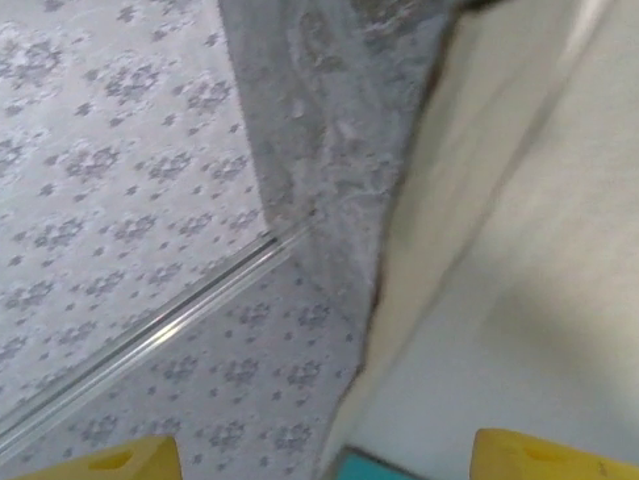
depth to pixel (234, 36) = 46.6 cm
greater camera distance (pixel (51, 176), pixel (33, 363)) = Pixel (33, 363)
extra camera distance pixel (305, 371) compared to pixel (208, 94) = 19.2 cm
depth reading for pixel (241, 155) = 61.9 cm
